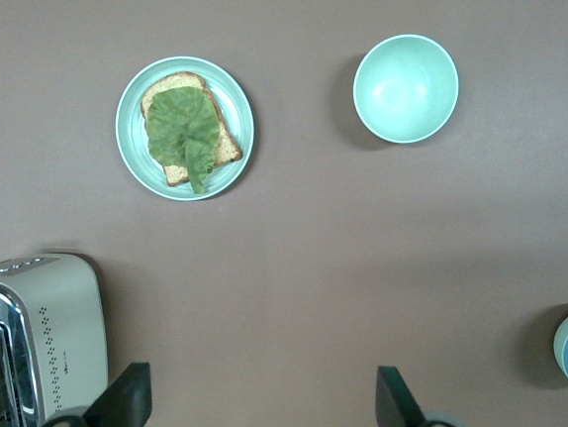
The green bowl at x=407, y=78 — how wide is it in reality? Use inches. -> 5 inches
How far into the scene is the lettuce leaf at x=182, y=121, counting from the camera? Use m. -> 0.53 metres
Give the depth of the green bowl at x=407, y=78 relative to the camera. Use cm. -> 53 centimetres
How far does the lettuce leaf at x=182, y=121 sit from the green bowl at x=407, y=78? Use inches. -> 12 inches
